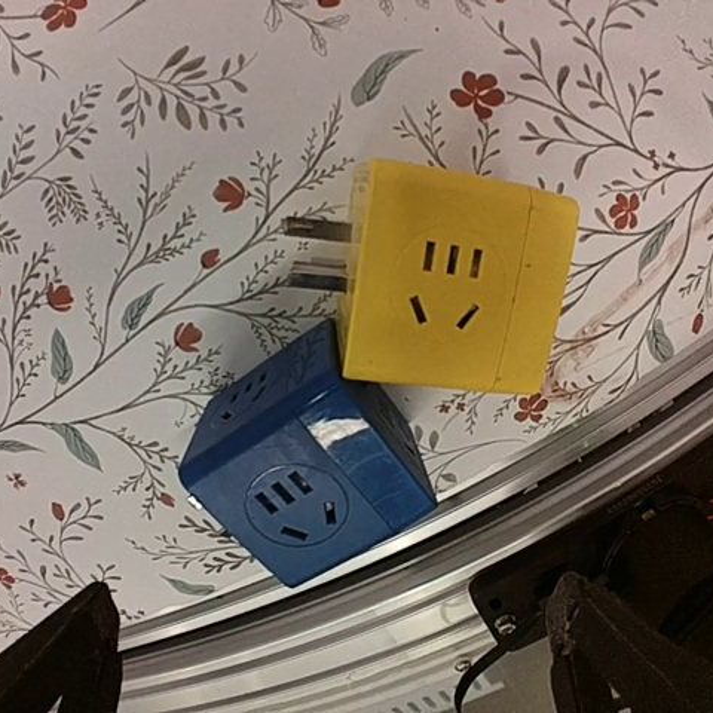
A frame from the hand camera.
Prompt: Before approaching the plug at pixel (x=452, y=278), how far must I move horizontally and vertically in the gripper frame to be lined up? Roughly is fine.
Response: It's 31 mm to the right and 51 mm up in the gripper's frame.

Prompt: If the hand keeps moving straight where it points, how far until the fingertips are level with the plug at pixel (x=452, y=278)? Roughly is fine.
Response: 60 mm forward.

